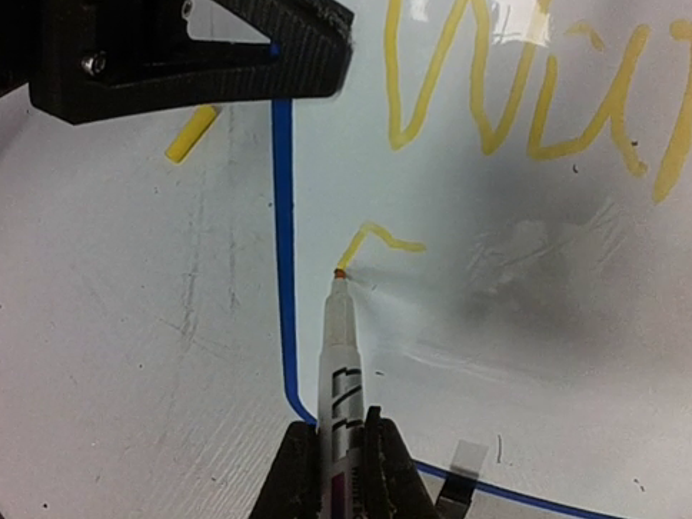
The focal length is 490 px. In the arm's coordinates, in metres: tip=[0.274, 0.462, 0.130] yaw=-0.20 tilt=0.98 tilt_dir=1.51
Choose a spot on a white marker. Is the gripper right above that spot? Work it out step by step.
White marker: pixel (339, 351)
Where the gripper would land: (350, 438)
Error right in the image ~ -0.002 m
Error up in the image ~ 0.018 m
Image right, in the arm's axes = (cos(yaw), sin(yaw)) = (cos(-0.20), sin(-0.20)) = (0.980, -0.199)
Image up, in the arm's axes = (-sin(yaw), cos(yaw)) = (0.199, 0.980)
Move = error right * image right + error up * image up = -0.002 * (0.980, -0.199) + 0.018 * (0.199, 0.980) = (0.002, 0.018) m
New position = tip + move = (0.274, 0.462) + (0.002, 0.018) = (0.276, 0.480) m
Length of the move = sqrt(0.002**2 + 0.018**2) = 0.018 m
Lined up (within 0.02 m)? 0.018 < 0.02, so yes
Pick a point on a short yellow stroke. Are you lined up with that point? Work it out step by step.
Short yellow stroke: pixel (385, 238)
Where the gripper would land: (350, 438)
Error right in the image ~ 0.007 m
Error up in the image ~ 0.053 m
Image right, in the arm's axes = (cos(yaw), sin(yaw)) = (cos(-0.20), sin(-0.20)) = (0.980, -0.199)
Image up, in the arm's axes = (-sin(yaw), cos(yaw)) = (0.199, 0.980)
Move = error right * image right + error up * image up = 0.007 * (0.980, -0.199) + 0.053 * (0.199, 0.980) = (0.017, 0.051) m
New position = tip + move = (0.274, 0.462) + (0.017, 0.051) = (0.291, 0.513) m
Length of the move = sqrt(0.017**2 + 0.051**2) = 0.054 m
Lined up (within 0.02 m)? 0.054 >= 0.02, so no
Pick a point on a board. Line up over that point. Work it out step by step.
Board: pixel (578, 308)
Where the gripper would land: (350, 438)
Error right in the image ~ 0.056 m
Error up in the image ~ 0.029 m
Image right, in the arm's axes = (cos(yaw), sin(yaw)) = (cos(-0.20), sin(-0.20)) = (0.980, -0.199)
Image up, in the arm's axes = (-sin(yaw), cos(yaw)) = (0.199, 0.980)
Move = error right * image right + error up * image up = 0.056 * (0.980, -0.199) + 0.029 * (0.199, 0.980) = (0.061, 0.017) m
New position = tip + move = (0.274, 0.462) + (0.061, 0.017) = (0.335, 0.479) m
Length of the move = sqrt(0.061**2 + 0.017**2) = 0.063 m
Lined up before moving (within 0.02 m)? 0.063 >= 0.02, so no
